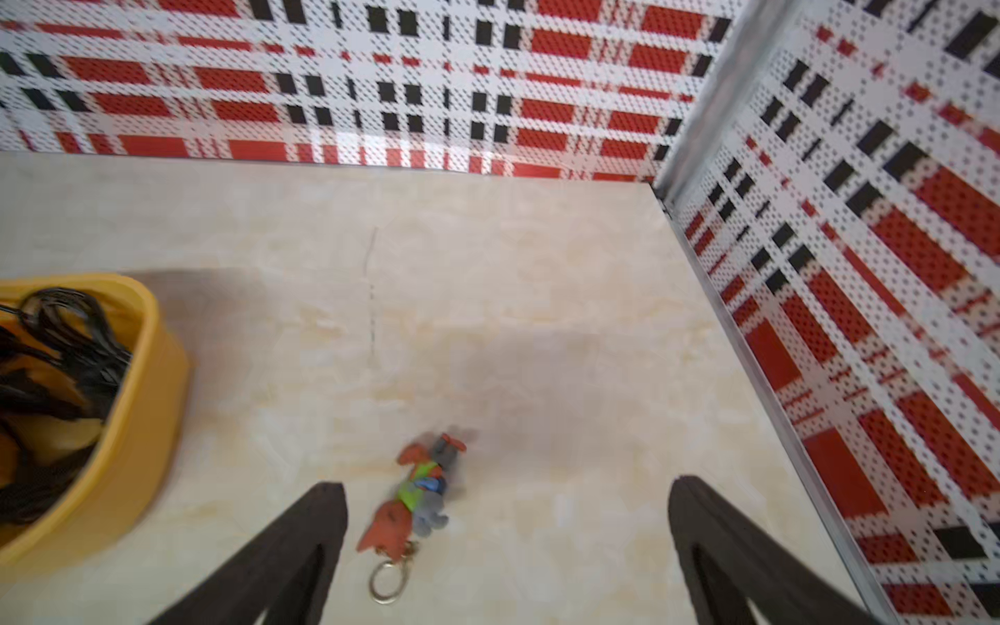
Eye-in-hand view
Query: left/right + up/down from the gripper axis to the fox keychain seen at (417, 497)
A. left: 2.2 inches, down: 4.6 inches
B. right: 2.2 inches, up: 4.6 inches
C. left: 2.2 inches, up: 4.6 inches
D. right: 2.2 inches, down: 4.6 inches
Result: A
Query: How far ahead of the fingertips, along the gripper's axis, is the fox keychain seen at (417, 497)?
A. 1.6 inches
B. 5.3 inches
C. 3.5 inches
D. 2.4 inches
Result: C
